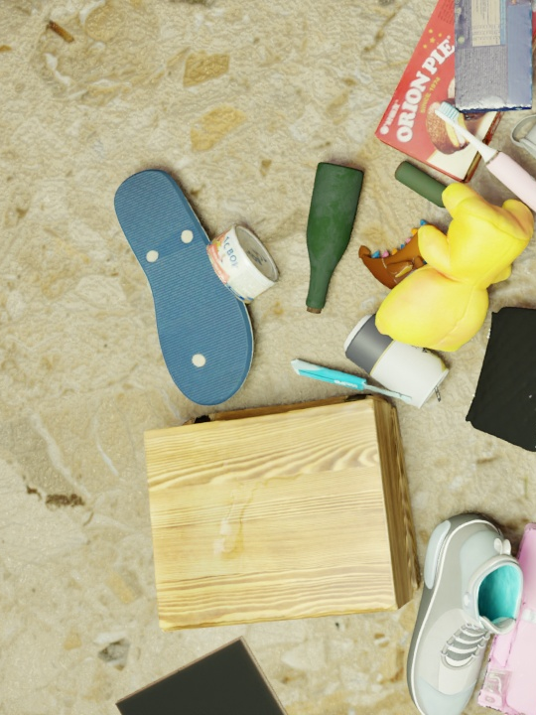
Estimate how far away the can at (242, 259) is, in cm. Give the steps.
Opposite edges: (219, 234), (263, 292)
True size parallel to the image plane ≈ 8.5 cm
Apparent size = √((263 - 219)² + (292 - 234)²) = 73 px
Focal length ≈ 910 px
Depth = focal length · true size / apparent size = 910 · 8.5 / 73 = 106.0 cm
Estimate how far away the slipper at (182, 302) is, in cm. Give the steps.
Opposite edges: (152, 169), (227, 401)
True size parallel to the image plane ≈ 29.6 cm
Apparent size = √((227 - 152)² + (401 - 169)²) = 244 px
Depth = focal length · true size / apparent size = 910 · 29.6 / 244 = 110.4 cm
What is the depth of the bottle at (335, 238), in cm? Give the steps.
Opposite edges: (342, 165), (311, 312)
True size parallel to the image plane ≈ 17.5 cm
Apparent size = √((342 - 311)² + (312 - 165)²) = 150 px
Depth = focal length · true size / apparent size = 910 · 17.5 / 150 = 106.2 cm
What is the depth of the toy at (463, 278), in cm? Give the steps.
Opposite edges: (512, 199), (428, 349)
True size parallel to the image plane ≈ 18.7 cm
Apparent size = √((512 - 428)² + (349 - 199)²) = 172 px
Depth = focal length · true size / apparent size = 910 · 18.7 / 172 = 98.9 cm
